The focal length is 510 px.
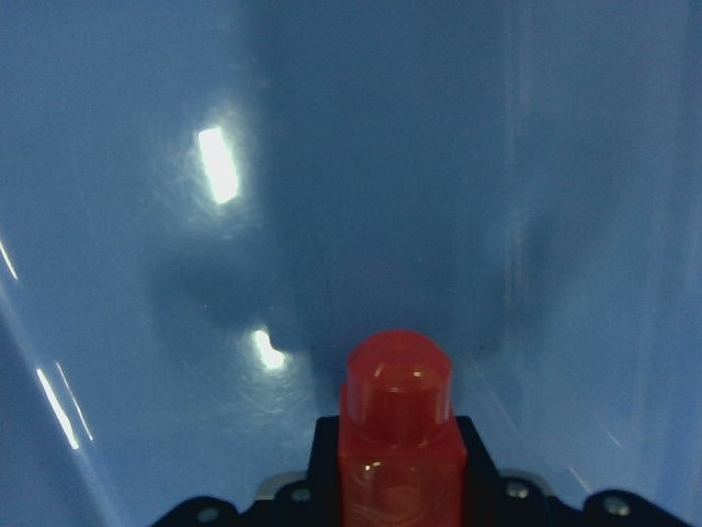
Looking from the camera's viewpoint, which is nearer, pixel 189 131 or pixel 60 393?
pixel 189 131

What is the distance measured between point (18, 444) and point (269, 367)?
0.083 metres

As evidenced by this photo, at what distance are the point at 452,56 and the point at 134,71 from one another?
8.3cm

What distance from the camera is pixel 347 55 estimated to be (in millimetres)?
135

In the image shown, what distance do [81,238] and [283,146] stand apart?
0.064m

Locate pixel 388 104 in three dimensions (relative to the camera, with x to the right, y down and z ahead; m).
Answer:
(0.008, -0.044, 0.143)

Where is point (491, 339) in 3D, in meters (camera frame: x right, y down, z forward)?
(0.047, 0.028, 0.185)

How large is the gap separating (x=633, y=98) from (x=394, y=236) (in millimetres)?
81

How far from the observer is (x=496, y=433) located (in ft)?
0.669

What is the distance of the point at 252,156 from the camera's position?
0.475 ft

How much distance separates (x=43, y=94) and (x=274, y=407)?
0.395ft

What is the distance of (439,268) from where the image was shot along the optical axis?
0.169m

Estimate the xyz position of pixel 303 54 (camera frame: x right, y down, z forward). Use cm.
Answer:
(-1.5, -5.4, 13.4)

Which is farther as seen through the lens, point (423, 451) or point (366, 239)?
point (366, 239)

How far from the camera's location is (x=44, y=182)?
14.0 cm

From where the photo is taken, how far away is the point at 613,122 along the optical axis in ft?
0.502

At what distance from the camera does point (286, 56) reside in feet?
0.439

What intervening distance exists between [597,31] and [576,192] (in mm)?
47

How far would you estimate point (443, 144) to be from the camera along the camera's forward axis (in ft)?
0.494

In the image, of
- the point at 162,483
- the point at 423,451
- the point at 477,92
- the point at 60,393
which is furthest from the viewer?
the point at 162,483

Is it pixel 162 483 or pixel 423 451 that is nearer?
pixel 423 451

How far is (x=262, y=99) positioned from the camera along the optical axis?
0.138 m

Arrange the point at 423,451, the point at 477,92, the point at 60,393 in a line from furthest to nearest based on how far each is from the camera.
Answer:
the point at 60,393, the point at 477,92, the point at 423,451
